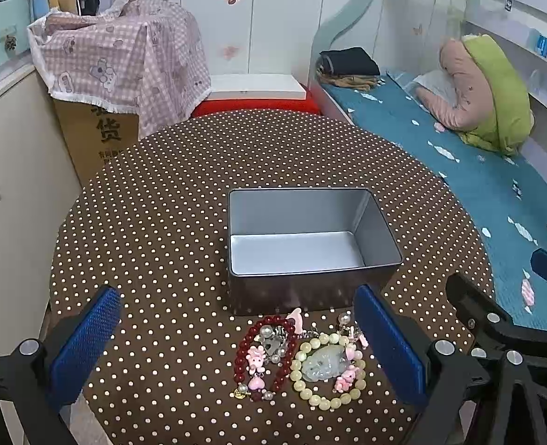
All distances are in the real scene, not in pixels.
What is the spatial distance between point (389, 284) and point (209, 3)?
1624mm

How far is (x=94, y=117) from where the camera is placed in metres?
0.887

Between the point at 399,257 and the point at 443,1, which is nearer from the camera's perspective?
the point at 399,257

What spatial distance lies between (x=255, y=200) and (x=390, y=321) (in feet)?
0.680

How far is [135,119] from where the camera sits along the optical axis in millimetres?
932

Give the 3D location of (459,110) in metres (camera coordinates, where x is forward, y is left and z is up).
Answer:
(1.186, -0.978, 0.549)

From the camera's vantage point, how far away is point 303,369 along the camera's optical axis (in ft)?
0.722

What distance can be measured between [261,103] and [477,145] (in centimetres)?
118.2

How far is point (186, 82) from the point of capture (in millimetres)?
1173

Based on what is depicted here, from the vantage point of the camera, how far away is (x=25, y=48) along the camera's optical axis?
0.607 meters

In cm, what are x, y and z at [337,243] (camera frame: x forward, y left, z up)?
(31.9, -7.2, -2.4)

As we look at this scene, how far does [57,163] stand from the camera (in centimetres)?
89.9

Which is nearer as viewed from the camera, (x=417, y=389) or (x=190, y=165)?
(x=417, y=389)

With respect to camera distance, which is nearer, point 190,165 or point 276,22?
point 190,165

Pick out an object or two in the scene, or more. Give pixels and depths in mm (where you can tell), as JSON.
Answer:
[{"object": "dark red bead bracelet", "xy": [262, 356]}, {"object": "round brown polka-dot table", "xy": [169, 211], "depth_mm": 332}, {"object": "empty silver tin box", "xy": [309, 241], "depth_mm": 318}, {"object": "pink checked cloth", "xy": [122, 52], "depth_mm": 711}, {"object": "pale green bead bracelet", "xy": [325, 367]}]

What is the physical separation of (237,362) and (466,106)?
1.531 metres

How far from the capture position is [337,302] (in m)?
0.257

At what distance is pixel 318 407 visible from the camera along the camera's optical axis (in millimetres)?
201
